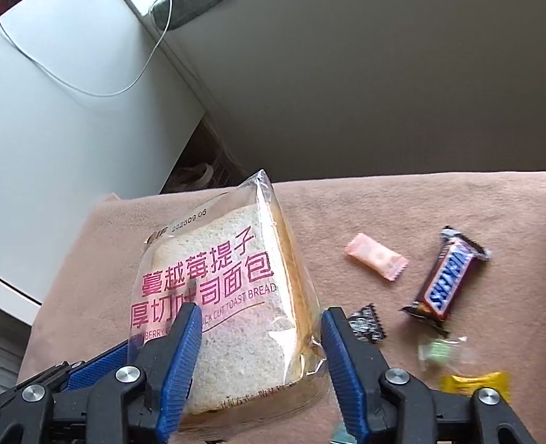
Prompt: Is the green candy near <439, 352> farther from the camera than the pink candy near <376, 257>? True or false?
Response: false

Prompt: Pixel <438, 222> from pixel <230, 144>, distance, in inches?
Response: 29.6

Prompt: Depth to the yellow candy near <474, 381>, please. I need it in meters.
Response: 0.153

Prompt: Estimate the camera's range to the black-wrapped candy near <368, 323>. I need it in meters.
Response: 0.211

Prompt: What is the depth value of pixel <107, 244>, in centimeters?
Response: 42.2

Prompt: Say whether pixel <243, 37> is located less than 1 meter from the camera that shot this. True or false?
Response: true

